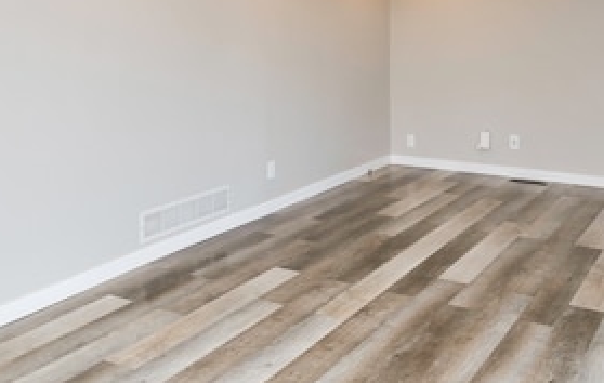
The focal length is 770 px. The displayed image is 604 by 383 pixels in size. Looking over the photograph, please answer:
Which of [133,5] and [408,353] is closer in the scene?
[408,353]

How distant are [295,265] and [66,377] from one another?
1.73 metres

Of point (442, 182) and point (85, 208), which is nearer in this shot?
point (85, 208)

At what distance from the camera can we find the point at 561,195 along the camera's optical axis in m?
6.39

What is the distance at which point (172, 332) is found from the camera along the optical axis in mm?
3795

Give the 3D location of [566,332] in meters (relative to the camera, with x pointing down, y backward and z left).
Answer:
(0.66, -3.68, -1.25)

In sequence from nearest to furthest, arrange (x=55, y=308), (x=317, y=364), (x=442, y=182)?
(x=317, y=364), (x=55, y=308), (x=442, y=182)

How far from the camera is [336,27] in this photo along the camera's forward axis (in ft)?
21.9

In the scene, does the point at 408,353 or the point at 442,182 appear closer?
the point at 408,353

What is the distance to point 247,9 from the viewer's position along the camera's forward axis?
550 centimetres

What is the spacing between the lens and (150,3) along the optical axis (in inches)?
183

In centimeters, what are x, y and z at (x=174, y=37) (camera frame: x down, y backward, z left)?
(-98, -486, 80)

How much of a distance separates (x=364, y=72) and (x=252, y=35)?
73.6 inches

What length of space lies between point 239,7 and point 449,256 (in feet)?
7.40

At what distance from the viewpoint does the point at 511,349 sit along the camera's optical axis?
3517 millimetres

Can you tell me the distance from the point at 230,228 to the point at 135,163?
1097 millimetres

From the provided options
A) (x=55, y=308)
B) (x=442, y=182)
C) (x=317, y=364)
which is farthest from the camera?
(x=442, y=182)

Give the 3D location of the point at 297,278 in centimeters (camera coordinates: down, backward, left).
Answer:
(50, -453, 2)

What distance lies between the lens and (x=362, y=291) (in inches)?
169

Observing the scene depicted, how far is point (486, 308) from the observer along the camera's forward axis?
4003 millimetres

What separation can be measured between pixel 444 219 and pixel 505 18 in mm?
2272

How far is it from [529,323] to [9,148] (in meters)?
2.71

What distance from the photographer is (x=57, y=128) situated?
13.6 feet
